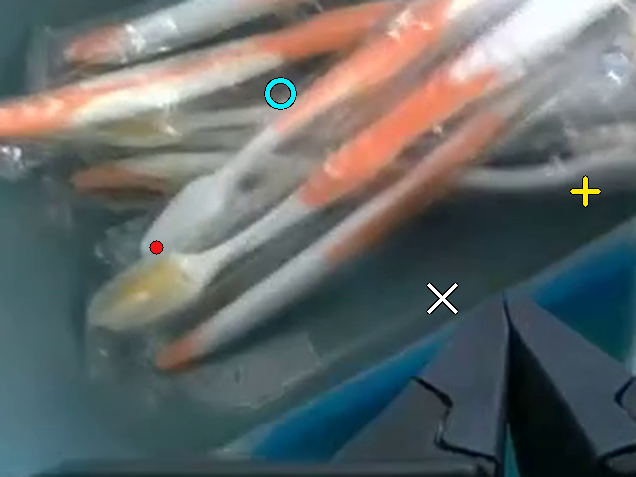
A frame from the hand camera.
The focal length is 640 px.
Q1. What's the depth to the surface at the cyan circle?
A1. 180 millimeters

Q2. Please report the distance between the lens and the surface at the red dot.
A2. 186 millimeters

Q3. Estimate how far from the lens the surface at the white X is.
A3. 186 millimeters

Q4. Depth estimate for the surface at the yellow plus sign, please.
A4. 165 millimeters

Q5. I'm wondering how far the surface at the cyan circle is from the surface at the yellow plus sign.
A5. 88 millimeters

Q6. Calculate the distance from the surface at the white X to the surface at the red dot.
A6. 80 millimeters

